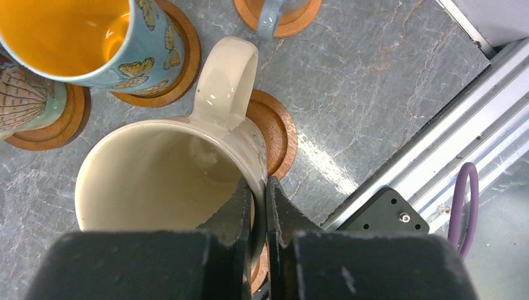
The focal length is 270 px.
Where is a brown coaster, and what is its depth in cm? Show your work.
Position in the image: (267, 112)
Endpoints: (259, 90), (288, 169)
Apparent span = √((288 - 259)² + (169 - 90)²) = 84 px
Actual span ≈ 8.7 cm
Distance = focal length × actual span / apparent span = 270 × 8.7 / 84 = 28.0 cm
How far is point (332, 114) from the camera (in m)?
0.286
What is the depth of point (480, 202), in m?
0.298
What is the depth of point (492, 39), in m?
0.317
